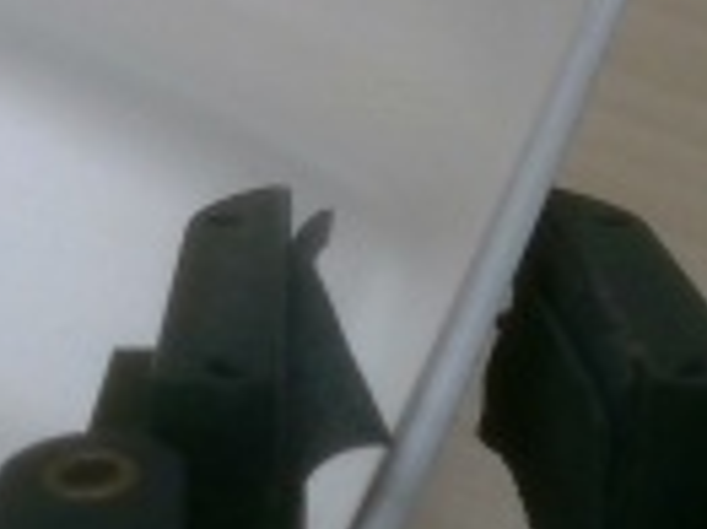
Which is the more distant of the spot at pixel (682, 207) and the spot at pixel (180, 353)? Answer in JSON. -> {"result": "spot at pixel (682, 207)"}
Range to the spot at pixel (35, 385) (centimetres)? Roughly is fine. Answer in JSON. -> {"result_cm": 23}
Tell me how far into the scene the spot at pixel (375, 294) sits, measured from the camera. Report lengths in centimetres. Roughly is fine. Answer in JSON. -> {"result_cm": 23}
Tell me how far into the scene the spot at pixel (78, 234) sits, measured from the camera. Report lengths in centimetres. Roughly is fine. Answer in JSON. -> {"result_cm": 24}
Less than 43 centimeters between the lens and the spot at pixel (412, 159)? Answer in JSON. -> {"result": true}
